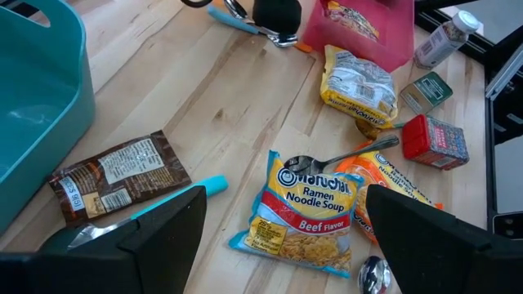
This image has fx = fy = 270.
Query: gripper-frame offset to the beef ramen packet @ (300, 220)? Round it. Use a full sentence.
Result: Move the gripper 0.03 m to the right, 0.11 m down and 0.14 m forward.
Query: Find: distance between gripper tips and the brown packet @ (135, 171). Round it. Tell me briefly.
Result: Roughly 0.23 m.
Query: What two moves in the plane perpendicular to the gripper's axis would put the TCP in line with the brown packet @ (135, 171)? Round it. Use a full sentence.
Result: Move the gripper 0.15 m to the left and 0.07 m down.
